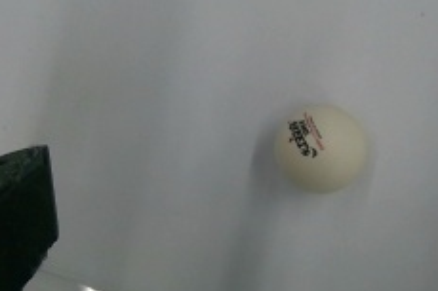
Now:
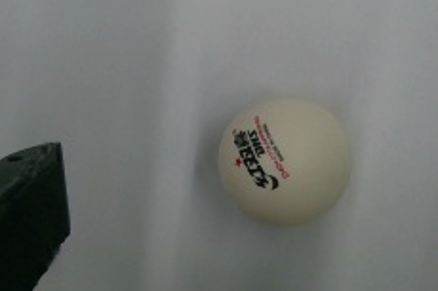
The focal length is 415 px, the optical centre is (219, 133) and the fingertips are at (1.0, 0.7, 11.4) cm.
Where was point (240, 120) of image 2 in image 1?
[293, 116]
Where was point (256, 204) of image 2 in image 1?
[299, 167]
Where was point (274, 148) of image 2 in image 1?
[316, 130]
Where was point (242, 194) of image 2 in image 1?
[291, 161]
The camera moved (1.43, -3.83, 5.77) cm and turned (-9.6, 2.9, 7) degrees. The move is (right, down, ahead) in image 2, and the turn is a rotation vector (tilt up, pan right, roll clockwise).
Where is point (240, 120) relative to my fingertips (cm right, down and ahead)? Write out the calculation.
In image 1: (293, 116)
Lens distortion: small
With the camera's turn undone = (293, 116) rotated by (9.6, -2.9, -7) degrees = (266, 38)
Disparity in y = 38 - 120 = -82 px
Pixels from centre = 38 - 133 = -95 px
Depth = (focal length * move down - pixels from centre * move ahead) / disparity = (415 * (-3.83) - (-95) * 5.77) / (-82) = (-1589.45 - (-548.15)) / (-82) = -1041.3 / (-82) = 12.7 cm
Right of the camera = (x - centre x) * depth / focal length = (240 - 219) * 12.7 / 415 = 0.6 cm
Down from the camera = (y - centre y) * depth / focal length = (120 - 133) * 12.7 / 415 = -0.4 cm
From the fingertips = (right, down, depth) - fingertips = (0.6, -0.4, 12.7) - (1.0, 0.7, 11.4) = (-0.4, -1.1, 1.3) cm
Between the fingers? no
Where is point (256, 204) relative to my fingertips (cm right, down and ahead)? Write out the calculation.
In image 1: (299, 167)
Lens distortion: small
With the camera's turn undone = (299, 167) rotated by (9.6, -2.9, -7) degrees = (277, 89)
Disparity in y = 89 - 204 = -115 px
Pixels from centre = 89 - 133 = -44 px
Depth = (focal length * move down - pixels from centre * move ahead) / disparity = (415 * (-3.83) - (-44) * 5.77) / (-115) = (-1589.45 - (-253.88)) / (-115) = -1335.57 / (-115) = 11.6 cm
Right of the camera = (x - centre x) * depth / focal length = (256 - 219) * 11.6 / 415 = 1.0 cm
Down from the camera = (y - centre y) * depth / focal length = (204 - 133) * 11.6 / 415 = 2.0 cm
From the fingertips = (right, down, depth) - fingertips = (1.0, 2.0, 11.6) - (1.0, 0.7, 11.4) = (0.0, 1.3, 0.2) cm
Between the fingers? maybe
